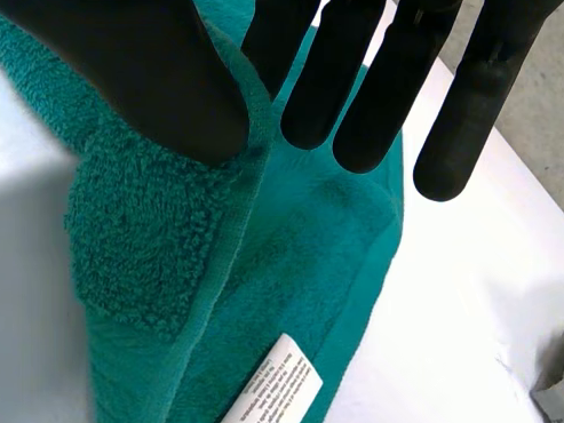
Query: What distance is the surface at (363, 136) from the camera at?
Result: 0.129 m
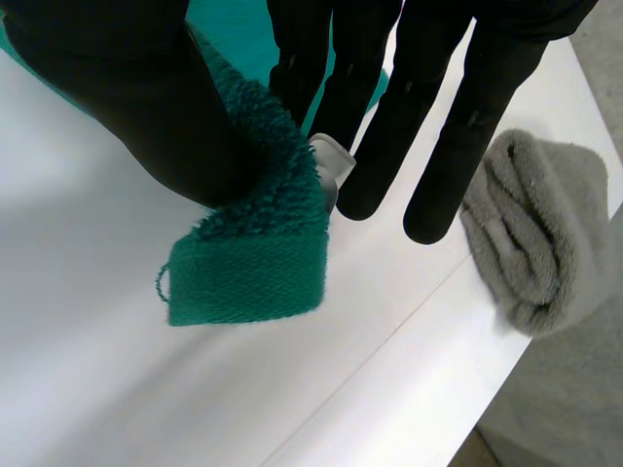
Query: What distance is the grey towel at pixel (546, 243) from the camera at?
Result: 0.329 m
